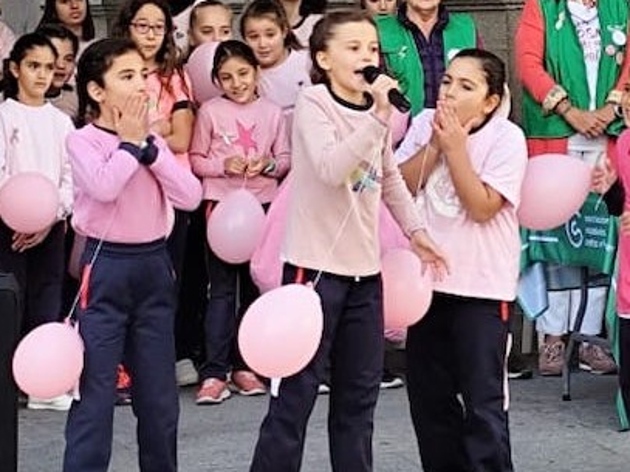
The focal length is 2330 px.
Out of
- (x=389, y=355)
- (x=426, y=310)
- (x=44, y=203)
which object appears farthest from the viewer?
(x=389, y=355)

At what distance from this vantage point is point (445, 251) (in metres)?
7.43

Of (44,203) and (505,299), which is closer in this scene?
(505,299)

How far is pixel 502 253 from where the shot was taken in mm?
7487

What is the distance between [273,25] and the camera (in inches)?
415

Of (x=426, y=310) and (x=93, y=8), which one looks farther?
(x=93, y=8)

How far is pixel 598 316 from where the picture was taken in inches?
391

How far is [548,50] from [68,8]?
2913 mm

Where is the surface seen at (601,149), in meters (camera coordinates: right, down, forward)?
(1.28, -0.39, 10.31)

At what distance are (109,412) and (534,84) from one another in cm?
350

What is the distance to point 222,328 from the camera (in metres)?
10.3

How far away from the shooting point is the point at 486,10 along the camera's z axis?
13.1 m

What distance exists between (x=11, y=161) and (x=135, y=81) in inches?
98.7

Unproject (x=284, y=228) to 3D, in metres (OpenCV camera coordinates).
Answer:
(-0.10, -0.02, 7.30)

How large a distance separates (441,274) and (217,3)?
368 centimetres

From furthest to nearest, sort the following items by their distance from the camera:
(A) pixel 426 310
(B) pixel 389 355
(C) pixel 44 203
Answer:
(B) pixel 389 355, (C) pixel 44 203, (A) pixel 426 310

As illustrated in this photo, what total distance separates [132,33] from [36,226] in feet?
4.57

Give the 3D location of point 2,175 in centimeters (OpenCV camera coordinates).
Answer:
(-131, -25, 984)

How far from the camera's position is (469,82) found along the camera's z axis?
732 cm

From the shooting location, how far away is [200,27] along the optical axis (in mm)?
10787

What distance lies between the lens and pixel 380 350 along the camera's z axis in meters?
7.08

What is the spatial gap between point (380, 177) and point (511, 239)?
0.73 meters
